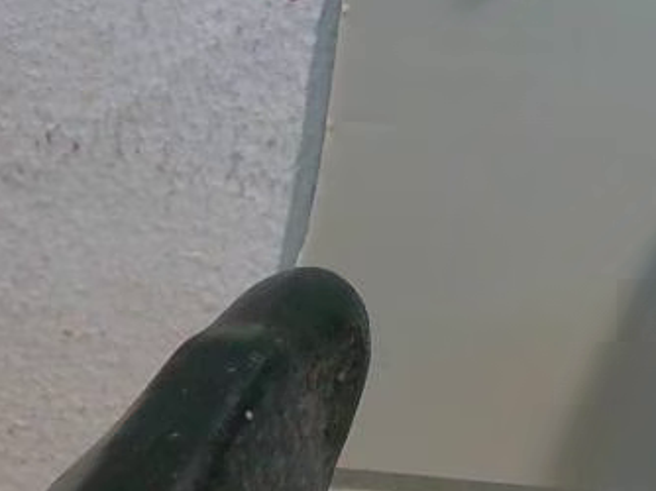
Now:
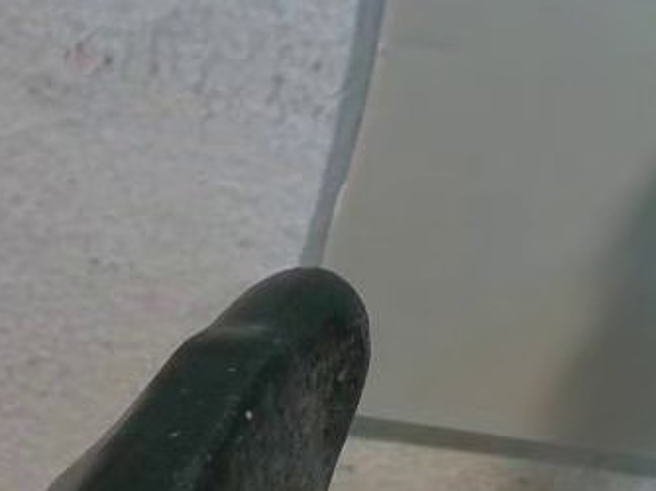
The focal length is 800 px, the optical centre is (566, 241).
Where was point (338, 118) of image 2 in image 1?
[294, 189]
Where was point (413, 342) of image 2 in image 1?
[376, 394]
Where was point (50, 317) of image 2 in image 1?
[27, 387]
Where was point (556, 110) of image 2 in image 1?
[498, 172]
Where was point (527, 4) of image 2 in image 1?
[464, 78]
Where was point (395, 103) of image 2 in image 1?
[346, 173]
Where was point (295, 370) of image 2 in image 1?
on the gripper
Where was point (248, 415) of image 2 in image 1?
on the gripper
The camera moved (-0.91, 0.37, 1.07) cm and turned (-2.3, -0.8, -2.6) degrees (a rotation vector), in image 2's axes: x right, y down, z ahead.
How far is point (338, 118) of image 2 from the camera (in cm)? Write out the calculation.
Match in image 1: (294, 189)
Lens distortion: small
Corrected for the turn = (294, 189) rotated by (2.3, 0.8, 2.6) degrees = (309, 145)
Parallax in x = 309 - 338 = -29 px
Pixels from centre = 309 - 566 = -257 px
Depth = (focal length * move right - pixels from centre * move ahead) / parallax = (800 * (-0.91) - (-257) * 1.07) / (-29) = (-728 - (-274.99)) / (-29) = -453.01 / (-29) = 15.6 cm
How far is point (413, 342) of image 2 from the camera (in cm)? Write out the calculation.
Match in image 1: (376, 394)
Lens distortion: small
Corrected for the turn = (376, 394) rotated by (2.3, 0.8, 2.6) degrees = (383, 352)
Parallax in x = 383 - 413 = -30 px
Pixels from centre = 383 - 566 = -183 px
Depth = (focal length * move right - pixels from centre * move ahead) / parallax = (800 * (-0.91) - (-183) * 1.07) / (-30) = (-728 - (-195.81)) / (-30) = -532.19 / (-30) = 17.7 cm
